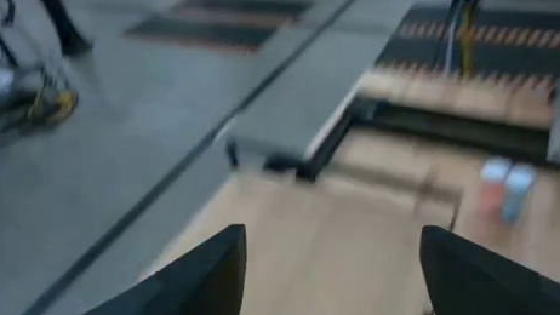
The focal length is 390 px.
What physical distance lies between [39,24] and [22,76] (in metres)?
0.917

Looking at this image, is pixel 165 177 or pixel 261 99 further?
pixel 261 99

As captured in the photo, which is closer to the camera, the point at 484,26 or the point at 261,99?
the point at 261,99

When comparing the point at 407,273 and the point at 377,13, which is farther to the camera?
the point at 377,13

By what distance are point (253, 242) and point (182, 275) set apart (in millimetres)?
236

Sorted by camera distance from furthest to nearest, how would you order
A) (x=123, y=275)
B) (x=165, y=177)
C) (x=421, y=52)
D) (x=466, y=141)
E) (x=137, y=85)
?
(x=137, y=85) > (x=421, y=52) > (x=165, y=177) > (x=123, y=275) > (x=466, y=141)

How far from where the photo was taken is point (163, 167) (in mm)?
1996

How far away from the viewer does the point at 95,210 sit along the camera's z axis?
6.038 ft

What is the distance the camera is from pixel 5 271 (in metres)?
1.643

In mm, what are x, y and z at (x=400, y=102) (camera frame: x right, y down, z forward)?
(197, -90, 634)

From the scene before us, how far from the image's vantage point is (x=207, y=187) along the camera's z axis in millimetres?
1838

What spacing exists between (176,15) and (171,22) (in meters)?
0.146

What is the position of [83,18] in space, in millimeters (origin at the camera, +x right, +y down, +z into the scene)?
(-1851, -1305, 3822)

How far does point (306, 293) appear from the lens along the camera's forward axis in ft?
0.869

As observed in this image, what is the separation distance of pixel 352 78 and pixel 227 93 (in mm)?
766

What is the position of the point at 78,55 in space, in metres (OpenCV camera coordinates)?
(-1.621, -0.822, 3.257)

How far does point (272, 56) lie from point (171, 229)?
4.988ft

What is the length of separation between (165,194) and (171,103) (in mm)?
811

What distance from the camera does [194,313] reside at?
0.067m

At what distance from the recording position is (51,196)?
77.47 inches

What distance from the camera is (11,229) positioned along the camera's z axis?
6.003 feet

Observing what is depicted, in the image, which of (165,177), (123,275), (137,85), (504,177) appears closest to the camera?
(504,177)

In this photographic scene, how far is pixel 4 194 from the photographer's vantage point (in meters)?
2.034
